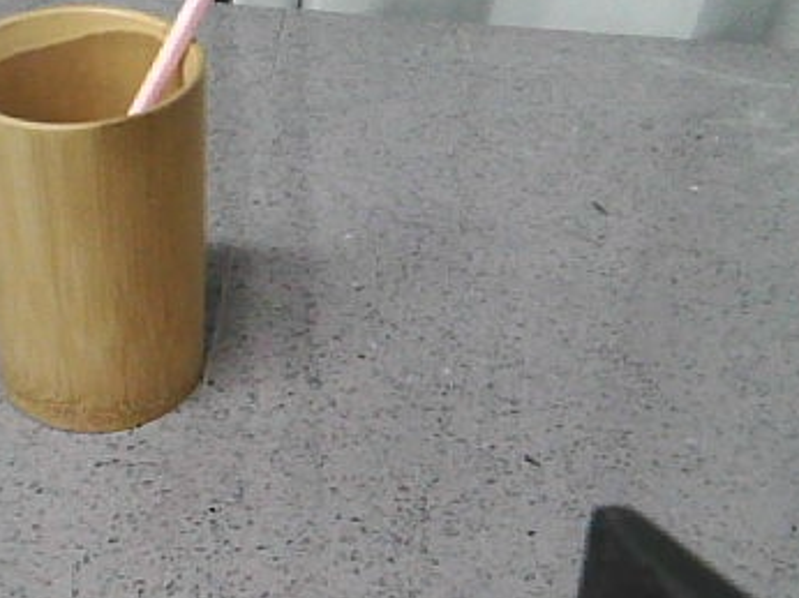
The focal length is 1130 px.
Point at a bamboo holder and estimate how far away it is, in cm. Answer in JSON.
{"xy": [84, 218], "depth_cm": 34.8}
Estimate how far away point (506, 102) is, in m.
0.615
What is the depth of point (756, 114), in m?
0.616
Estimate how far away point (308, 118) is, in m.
0.594
